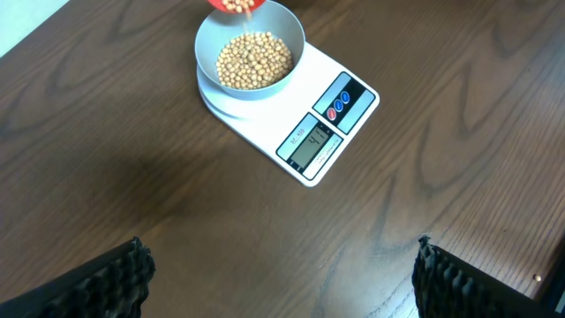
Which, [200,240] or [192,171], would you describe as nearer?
[200,240]

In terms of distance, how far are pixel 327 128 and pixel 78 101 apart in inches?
13.25

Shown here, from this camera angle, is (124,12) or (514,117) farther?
(124,12)

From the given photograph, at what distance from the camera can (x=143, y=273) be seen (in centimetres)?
9.7

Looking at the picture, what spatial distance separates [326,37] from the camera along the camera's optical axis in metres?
0.41

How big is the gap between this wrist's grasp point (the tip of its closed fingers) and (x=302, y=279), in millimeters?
245

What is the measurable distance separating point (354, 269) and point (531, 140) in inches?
10.96

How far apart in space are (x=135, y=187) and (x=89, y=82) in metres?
0.17

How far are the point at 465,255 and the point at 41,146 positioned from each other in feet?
1.76

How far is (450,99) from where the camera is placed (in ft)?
1.23

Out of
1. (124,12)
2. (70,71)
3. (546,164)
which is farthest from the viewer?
(124,12)

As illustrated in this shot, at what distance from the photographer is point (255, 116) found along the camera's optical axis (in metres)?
0.34

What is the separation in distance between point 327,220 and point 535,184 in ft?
0.84

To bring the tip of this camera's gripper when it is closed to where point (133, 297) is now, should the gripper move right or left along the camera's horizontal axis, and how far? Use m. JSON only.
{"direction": "left", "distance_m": 0.047}

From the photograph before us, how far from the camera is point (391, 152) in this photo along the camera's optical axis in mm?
357

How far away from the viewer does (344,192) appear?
1.129 ft

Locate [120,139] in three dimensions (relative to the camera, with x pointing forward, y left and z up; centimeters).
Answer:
(36.8, 21.1, 2.6)

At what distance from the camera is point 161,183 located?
0.35m

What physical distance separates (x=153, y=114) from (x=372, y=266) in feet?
1.08

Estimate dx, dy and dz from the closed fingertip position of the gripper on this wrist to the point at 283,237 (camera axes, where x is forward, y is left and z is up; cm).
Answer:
(23.6, -0.1, -5.6)

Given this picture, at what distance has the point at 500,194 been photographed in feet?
1.11

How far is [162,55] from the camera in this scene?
0.40 m

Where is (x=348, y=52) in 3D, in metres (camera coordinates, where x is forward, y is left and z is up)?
(0.398, -0.089, 0.148)

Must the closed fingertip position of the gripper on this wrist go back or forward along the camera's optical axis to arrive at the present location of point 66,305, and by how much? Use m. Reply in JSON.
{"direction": "back", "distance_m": 0.032}

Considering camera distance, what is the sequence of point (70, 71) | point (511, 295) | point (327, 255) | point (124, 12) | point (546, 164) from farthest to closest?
point (124, 12) → point (70, 71) → point (546, 164) → point (327, 255) → point (511, 295)

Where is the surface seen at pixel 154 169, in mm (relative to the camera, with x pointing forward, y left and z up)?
(356, 162, -12)
